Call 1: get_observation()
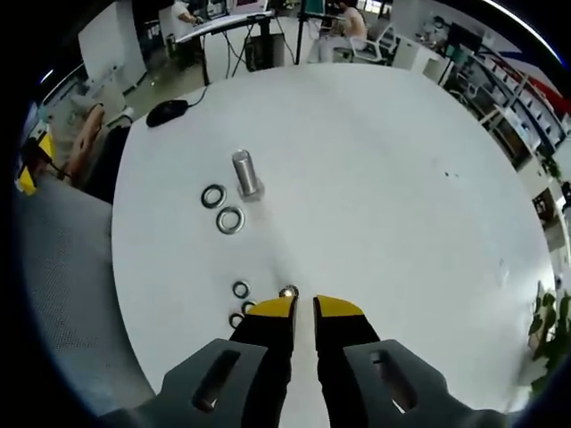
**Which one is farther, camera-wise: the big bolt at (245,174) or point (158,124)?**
Point (158,124).

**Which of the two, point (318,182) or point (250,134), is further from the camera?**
Point (250,134).

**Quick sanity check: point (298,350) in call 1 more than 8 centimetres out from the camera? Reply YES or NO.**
YES.

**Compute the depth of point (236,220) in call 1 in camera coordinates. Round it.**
21 centimetres.

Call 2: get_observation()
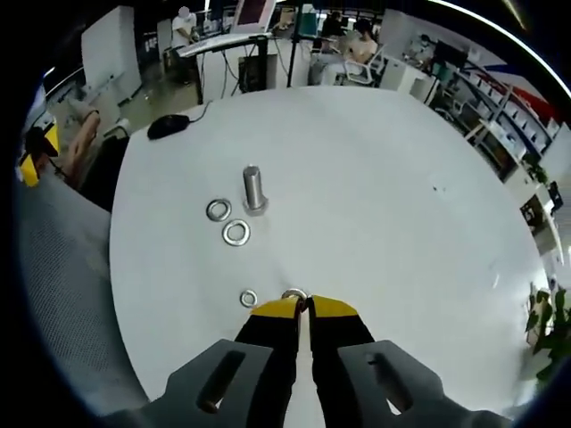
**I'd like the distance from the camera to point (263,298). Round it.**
19 centimetres.

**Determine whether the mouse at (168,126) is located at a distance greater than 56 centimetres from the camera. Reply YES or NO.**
NO.

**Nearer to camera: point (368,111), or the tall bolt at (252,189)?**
The tall bolt at (252,189).

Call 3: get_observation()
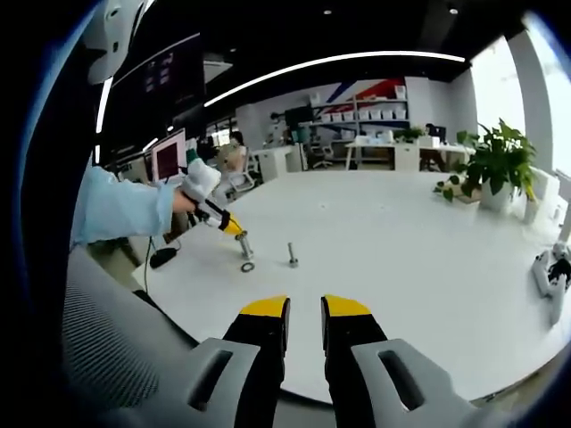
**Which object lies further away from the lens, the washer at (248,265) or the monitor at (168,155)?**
The monitor.

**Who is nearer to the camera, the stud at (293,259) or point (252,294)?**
Point (252,294).

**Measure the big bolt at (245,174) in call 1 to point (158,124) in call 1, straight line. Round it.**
32 centimetres.

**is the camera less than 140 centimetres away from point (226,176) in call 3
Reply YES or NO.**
NO.

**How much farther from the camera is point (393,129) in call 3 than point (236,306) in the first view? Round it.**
431 centimetres.

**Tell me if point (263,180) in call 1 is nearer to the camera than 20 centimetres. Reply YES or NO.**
NO.

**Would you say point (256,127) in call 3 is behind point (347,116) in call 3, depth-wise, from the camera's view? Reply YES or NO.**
YES.

